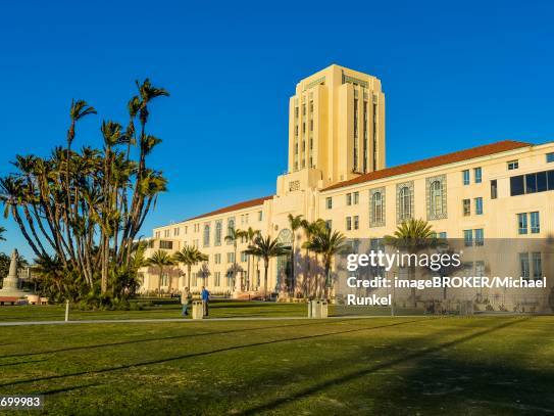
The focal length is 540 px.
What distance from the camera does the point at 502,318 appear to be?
36143 millimetres

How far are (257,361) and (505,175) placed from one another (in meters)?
45.5

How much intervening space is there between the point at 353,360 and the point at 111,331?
437 inches

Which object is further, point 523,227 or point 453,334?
point 523,227

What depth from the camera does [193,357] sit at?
1401cm

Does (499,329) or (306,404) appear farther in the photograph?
(499,329)

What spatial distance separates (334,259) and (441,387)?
64.1 meters

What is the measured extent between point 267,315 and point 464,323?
40.7 feet

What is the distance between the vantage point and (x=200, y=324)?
25.9 m

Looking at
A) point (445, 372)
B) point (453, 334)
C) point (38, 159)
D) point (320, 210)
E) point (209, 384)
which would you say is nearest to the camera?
point (209, 384)

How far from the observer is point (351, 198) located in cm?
7416

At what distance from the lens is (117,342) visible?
1711 centimetres

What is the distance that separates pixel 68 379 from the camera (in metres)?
10.5

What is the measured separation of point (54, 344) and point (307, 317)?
1935 centimetres

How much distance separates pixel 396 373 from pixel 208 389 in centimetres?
443

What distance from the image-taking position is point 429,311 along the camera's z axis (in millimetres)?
46524

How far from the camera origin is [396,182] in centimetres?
6677

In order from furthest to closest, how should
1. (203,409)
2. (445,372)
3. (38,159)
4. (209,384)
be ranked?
(38,159) > (445,372) > (209,384) > (203,409)

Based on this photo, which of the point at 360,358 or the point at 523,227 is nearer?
the point at 360,358

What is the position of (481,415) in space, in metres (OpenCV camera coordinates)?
(3.12, 3.17, 8.19)

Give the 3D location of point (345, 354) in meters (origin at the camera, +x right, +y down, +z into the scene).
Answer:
(1.92, 4.10, 15.05)

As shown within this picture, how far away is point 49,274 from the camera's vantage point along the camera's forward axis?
45.8m

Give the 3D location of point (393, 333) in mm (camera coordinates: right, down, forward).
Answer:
(4863, 5246, 22408)
